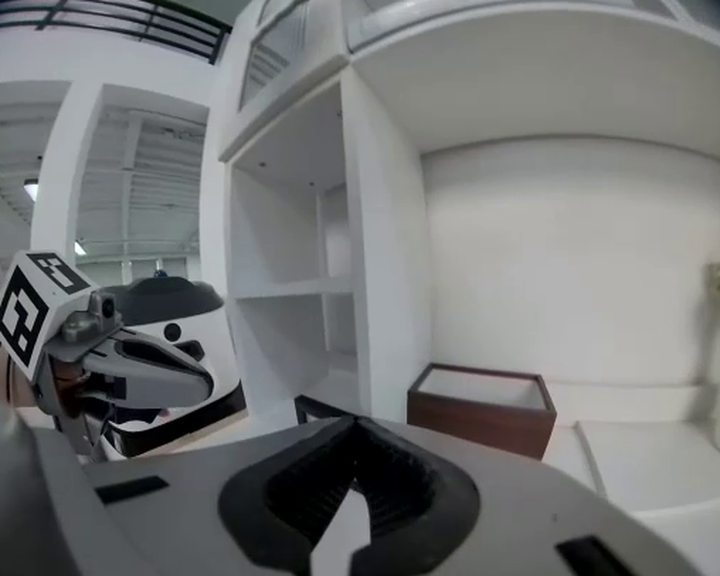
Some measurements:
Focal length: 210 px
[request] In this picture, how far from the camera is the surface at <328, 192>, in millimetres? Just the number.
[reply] 513
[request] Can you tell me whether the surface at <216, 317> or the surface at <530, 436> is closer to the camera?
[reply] surface at <530, 436>
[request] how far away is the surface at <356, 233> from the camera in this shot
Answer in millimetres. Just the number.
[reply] 196
